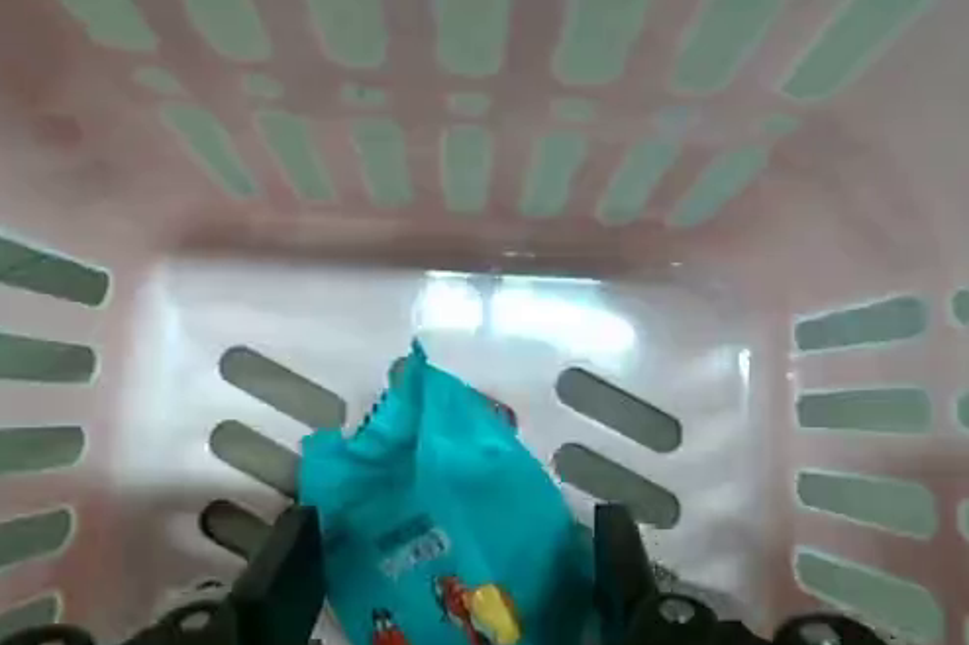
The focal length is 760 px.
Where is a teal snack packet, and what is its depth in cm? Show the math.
Pixel: (456, 555)
Opposite edges: (340, 619), (561, 497)
Apparent size = sqrt((561 - 340)^2 + (619 - 497)^2) = 252 px
Real size ≈ 5.0 cm
Depth = focal length * real size / apparent size = 760 * 5.0 / 252 = 15.1 cm
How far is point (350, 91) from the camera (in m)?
0.122
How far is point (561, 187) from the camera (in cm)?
15.7
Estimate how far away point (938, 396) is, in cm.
12.6
